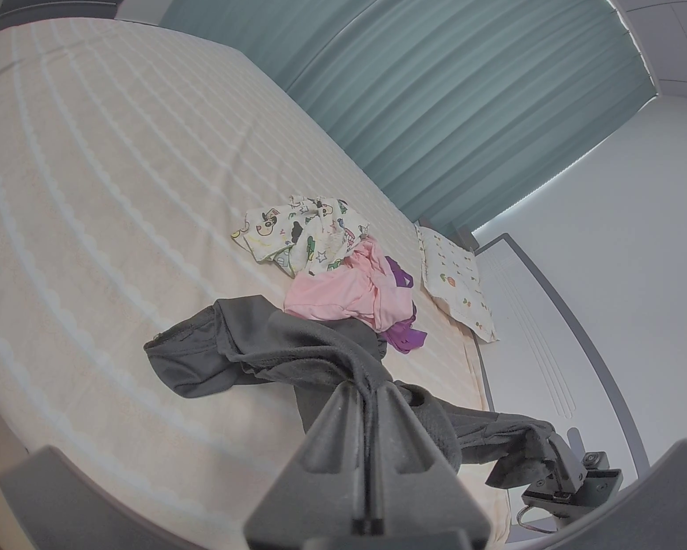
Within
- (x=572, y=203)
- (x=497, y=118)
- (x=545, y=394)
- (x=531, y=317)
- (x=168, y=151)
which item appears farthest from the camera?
(x=497, y=118)

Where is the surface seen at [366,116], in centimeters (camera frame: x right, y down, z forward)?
(13.8, -106.5, 133.7)

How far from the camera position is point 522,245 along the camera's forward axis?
43.26 inches

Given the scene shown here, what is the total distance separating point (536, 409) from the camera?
546 millimetres

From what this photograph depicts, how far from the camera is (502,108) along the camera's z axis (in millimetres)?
1072

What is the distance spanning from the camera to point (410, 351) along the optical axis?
0.55m

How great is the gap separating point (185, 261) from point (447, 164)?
1641 mm

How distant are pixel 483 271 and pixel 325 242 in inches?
44.88

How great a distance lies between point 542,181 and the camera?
1.25 m

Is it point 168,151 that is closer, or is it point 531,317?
point 168,151

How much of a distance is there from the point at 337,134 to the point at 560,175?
166.8 cm

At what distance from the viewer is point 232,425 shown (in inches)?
8.63

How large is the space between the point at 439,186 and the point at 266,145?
1.33 meters

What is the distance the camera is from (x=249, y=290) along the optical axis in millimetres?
336

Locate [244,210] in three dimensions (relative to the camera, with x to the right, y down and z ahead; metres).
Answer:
(-0.187, -0.120, 0.409)

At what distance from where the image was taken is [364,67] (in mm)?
1149

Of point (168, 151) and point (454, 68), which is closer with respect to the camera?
point (168, 151)

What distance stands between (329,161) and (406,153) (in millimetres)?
807

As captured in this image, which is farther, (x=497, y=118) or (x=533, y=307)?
(x=497, y=118)

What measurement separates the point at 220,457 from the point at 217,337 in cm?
13.0

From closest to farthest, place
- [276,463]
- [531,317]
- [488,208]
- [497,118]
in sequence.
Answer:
[276,463] < [531,317] < [497,118] < [488,208]

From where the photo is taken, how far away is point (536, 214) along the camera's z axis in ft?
3.77

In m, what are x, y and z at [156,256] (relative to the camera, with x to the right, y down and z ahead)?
(-0.242, -0.022, 0.251)
